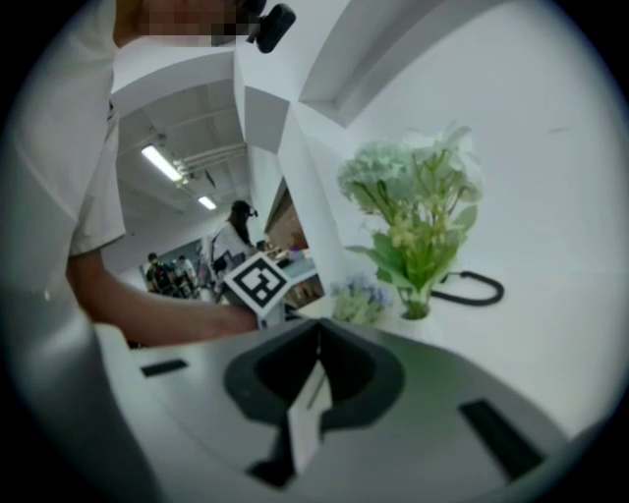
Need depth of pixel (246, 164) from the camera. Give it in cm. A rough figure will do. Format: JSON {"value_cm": 333}
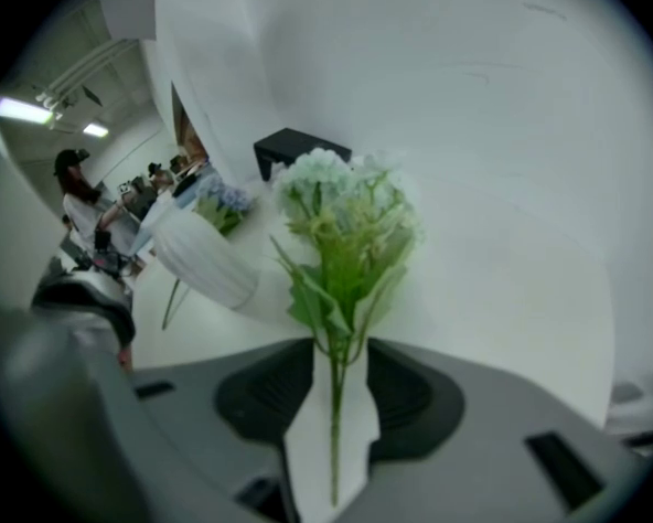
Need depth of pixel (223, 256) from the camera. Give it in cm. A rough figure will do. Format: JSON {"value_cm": 15}
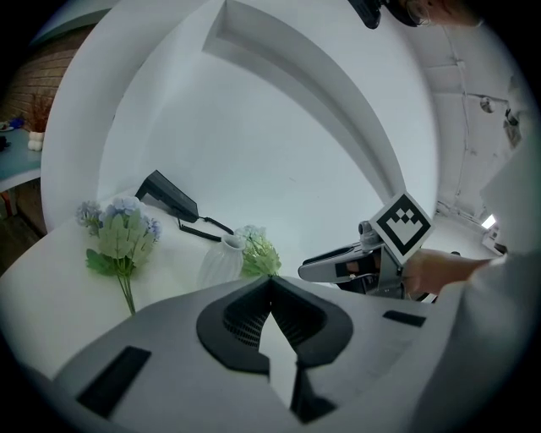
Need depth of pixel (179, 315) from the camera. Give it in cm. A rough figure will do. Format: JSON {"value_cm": 4}
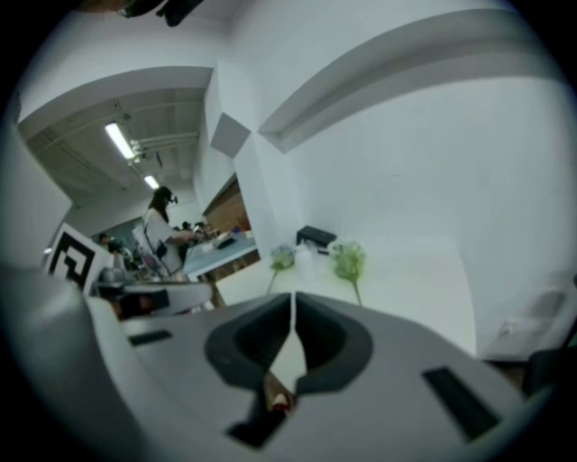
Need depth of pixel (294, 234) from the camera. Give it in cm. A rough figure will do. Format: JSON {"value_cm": 87}
